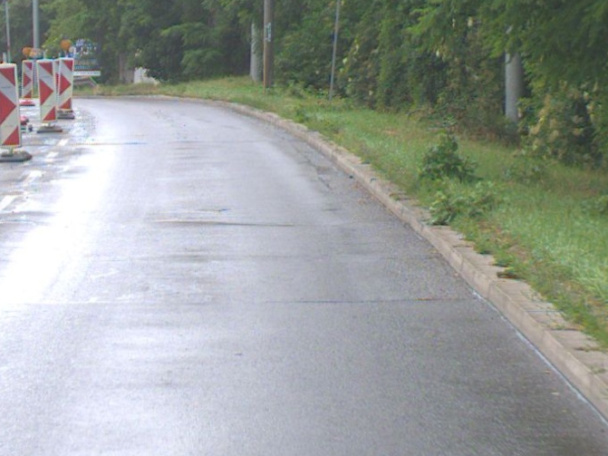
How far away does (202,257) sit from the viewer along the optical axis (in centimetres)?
2125

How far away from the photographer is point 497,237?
21.8 metres

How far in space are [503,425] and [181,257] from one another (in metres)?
8.97

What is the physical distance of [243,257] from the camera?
2126 cm

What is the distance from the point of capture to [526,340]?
15.8 m

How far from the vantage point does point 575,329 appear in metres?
15.3

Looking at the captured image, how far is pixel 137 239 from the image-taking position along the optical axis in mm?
23219

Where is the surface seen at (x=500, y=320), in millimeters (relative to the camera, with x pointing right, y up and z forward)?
(1062, -493, 16825)

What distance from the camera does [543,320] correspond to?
54.6 ft

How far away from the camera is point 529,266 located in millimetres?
19115

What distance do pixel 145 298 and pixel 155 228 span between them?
6141 mm

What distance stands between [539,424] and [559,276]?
510 cm

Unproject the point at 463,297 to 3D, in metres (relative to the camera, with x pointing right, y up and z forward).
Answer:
(0.94, -0.41, 18.41)

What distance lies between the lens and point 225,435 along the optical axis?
12054 millimetres

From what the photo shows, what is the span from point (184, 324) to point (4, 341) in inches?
45.6

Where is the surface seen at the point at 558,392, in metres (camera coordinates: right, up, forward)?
(1.10, -0.70, 13.53)
